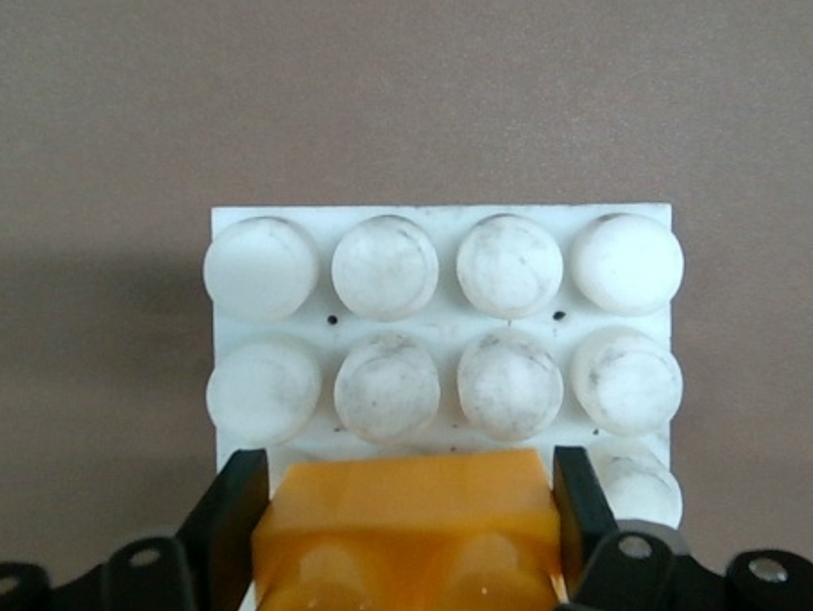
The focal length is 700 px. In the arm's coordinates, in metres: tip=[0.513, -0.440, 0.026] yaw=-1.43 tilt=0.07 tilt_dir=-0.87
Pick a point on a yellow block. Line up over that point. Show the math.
Yellow block: at (405, 540)
Where the gripper would land: (411, 478)
Offset right in the picture ≈ -0.001 m
Offset up in the picture ≈ -0.002 m
Picture right, in the arm's axes = (cos(yaw), sin(yaw)) = (cos(-1.43), sin(-1.43)) = (0.140, -0.990)
Picture up, in the arm's axes = (-sin(yaw), cos(yaw)) = (0.990, 0.140)
Move = offset right · picture right + offset up · picture up = -0.001 · (0.140, -0.990) + (-0.002) · (0.990, 0.140) = (-0.002, 0.001) m
Goal = tip + move = (0.513, -0.440) + (-0.002, 0.001) = (0.511, -0.439) m
Distance to move = √((-0.002)² + 0.001²) = 0.002 m
Lined up to begin with (within 0.02 m)? 0.002 < 0.02, so yes
